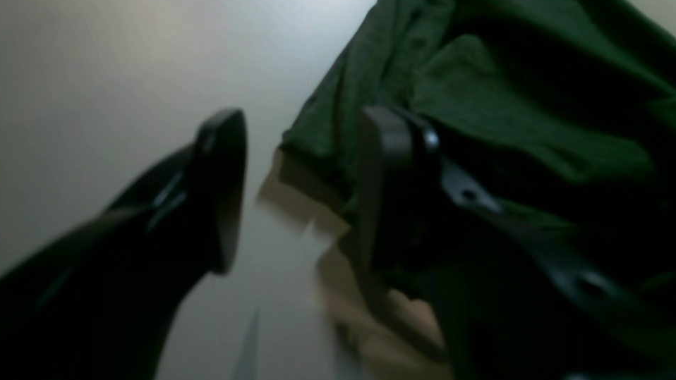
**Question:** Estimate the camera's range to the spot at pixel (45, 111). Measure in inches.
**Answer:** 6.4 in

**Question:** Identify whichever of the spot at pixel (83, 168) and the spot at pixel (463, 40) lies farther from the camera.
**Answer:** the spot at pixel (463, 40)

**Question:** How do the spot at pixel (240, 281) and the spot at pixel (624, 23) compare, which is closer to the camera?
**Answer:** the spot at pixel (240, 281)

